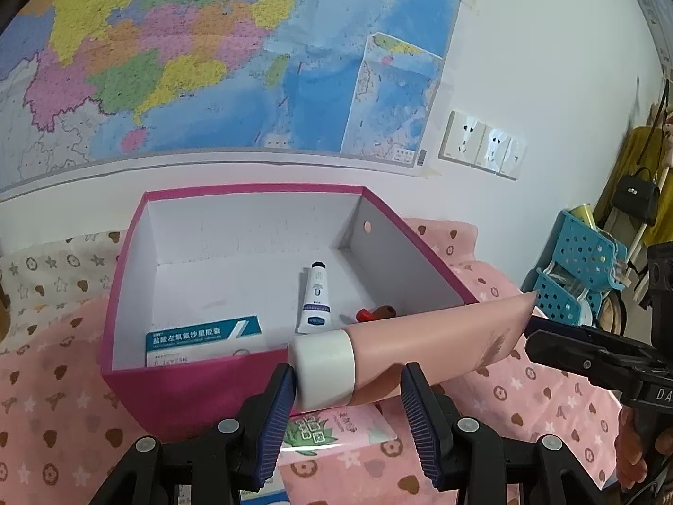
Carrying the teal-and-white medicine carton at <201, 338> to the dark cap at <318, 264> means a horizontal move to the right in the frame.
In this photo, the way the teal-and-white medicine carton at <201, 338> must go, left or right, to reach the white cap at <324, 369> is right.
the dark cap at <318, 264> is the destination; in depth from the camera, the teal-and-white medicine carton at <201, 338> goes farther
